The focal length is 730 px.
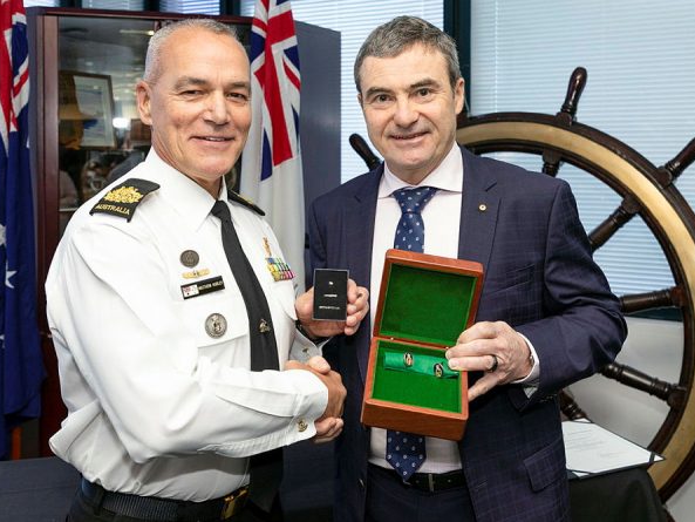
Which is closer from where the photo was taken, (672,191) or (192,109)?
(192,109)

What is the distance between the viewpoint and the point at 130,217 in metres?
1.20

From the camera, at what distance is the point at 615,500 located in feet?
6.17

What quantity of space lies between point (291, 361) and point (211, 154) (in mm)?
410

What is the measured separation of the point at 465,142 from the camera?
262cm

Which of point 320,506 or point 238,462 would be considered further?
point 320,506

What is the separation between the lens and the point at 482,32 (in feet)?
11.5

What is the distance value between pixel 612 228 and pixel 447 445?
128cm

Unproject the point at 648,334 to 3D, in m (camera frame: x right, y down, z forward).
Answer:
(1.19, 0.29, 2.95)

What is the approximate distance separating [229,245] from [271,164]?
6.29ft

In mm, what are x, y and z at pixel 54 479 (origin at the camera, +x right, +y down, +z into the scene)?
(-756, 563, 1878)

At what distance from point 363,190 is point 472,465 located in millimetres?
636

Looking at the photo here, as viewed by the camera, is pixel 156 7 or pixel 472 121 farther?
pixel 156 7

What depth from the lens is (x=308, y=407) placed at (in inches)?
48.7

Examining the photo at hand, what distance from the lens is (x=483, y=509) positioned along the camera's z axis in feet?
4.55

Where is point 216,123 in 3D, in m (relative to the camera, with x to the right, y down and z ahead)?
(-0.24, -0.25, 1.35)

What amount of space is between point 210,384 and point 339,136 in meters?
2.71

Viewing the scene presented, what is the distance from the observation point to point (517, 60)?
3.39 m

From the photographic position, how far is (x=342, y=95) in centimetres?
399

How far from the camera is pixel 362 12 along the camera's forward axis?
3.93 metres

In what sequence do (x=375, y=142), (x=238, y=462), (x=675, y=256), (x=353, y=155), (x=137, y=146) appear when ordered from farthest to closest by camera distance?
(x=353, y=155), (x=137, y=146), (x=675, y=256), (x=375, y=142), (x=238, y=462)

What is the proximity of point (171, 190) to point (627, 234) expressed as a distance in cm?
233

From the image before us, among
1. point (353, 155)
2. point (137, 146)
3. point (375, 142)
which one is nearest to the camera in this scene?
point (375, 142)
